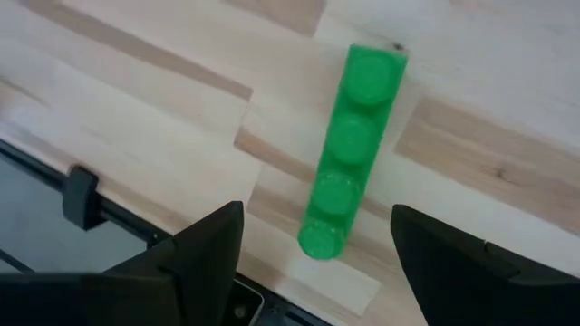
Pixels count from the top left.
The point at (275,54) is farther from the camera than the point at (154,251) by 12.1 centimetres.
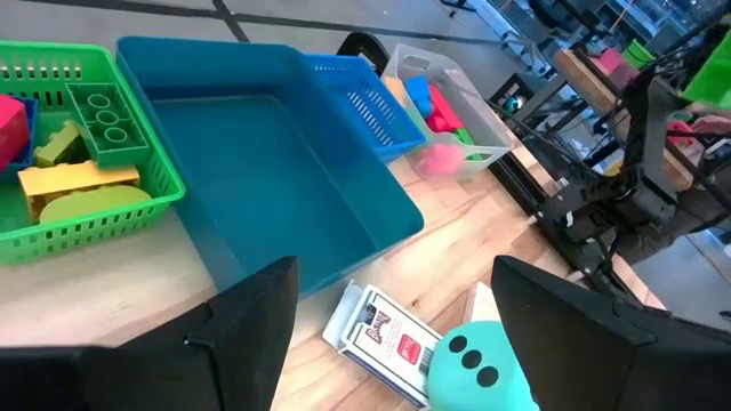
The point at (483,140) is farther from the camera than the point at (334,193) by 16.0 centimetres.
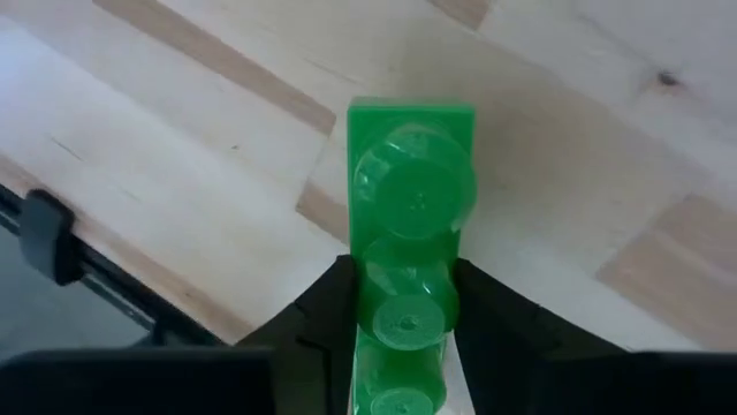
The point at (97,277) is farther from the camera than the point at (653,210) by 10.8 centimetres.
